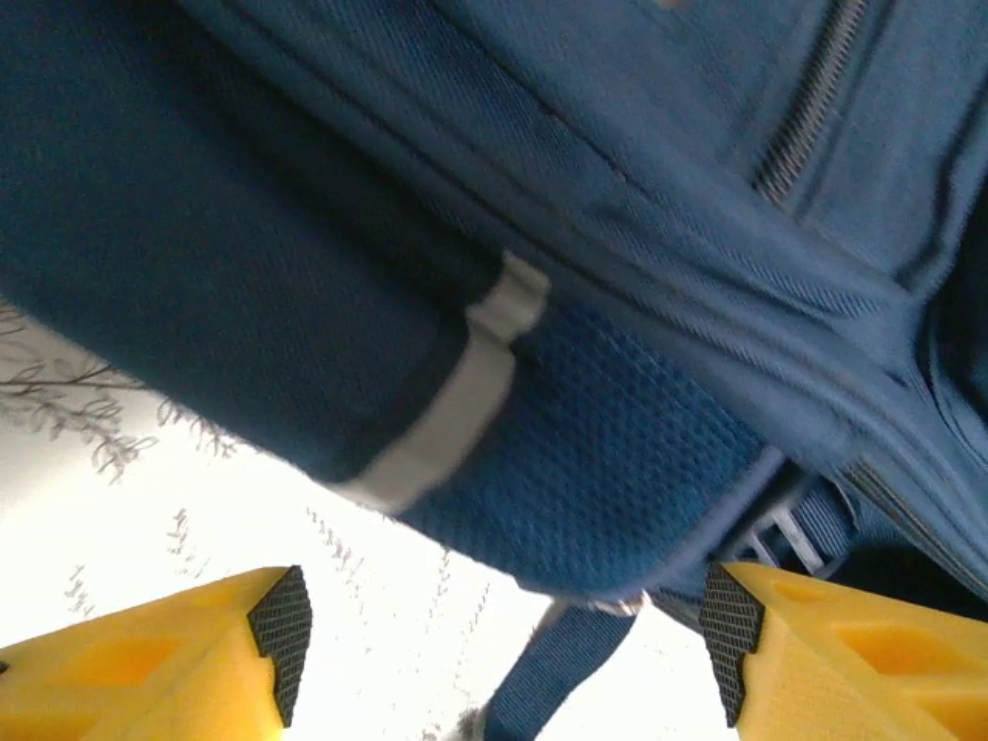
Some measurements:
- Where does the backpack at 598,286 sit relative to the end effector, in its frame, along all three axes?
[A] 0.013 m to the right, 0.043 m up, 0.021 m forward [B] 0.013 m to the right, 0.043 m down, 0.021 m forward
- [A]
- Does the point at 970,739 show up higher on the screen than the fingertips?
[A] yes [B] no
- [B]
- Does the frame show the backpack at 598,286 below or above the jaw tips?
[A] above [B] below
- [A]
